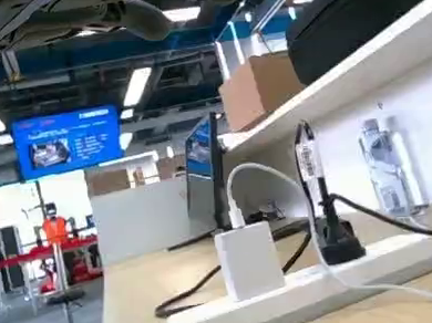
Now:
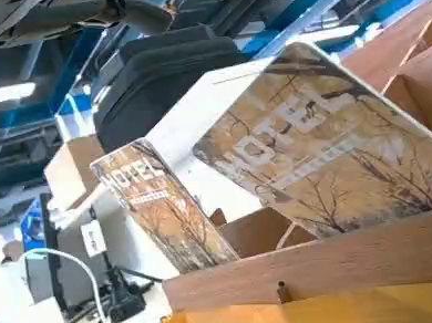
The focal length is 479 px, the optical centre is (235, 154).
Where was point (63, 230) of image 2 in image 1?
[231, 150]
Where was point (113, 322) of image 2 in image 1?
[329, 263]
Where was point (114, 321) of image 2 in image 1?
[330, 262]
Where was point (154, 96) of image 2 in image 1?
[375, 4]
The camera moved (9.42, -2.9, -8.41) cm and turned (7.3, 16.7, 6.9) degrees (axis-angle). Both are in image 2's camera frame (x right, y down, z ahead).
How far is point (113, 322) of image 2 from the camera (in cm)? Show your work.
In image 1: (329, 263)
Lens distortion: small
Without the rotation = (329, 263) rotated by (-7.3, -16.7, -6.9) degrees = (205, 323)
Disparity in x = 205 - 113 = 92 px
Pixels from centre = 205 - 235 = -30 px
Depth = (focal length * move right - pixels from centre * move ahead) / disparity = (479 * 9.42 - (-30) * (-8.41)) / 92 = (4512.18 - 252.3) / 92 = 4259.88 / 92 = 46.3 cm
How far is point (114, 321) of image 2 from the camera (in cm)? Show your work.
In image 1: (330, 262)
Lens distortion: small
Without the rotation = (330, 262) rotated by (-7.3, -16.7, -6.9) degrees = (206, 322)
Disparity in x = 206 - 114 = 92 px
Pixels from centre = 206 - 235 = -29 px
Depth = (focal length * move right - pixels from centre * move ahead) / disparity = (479 * 9.42 - (-29) * (-8.41)) / 92 = (4512.18 - 243.89) / 92 = 4268.29 / 92 = 46.4 cm
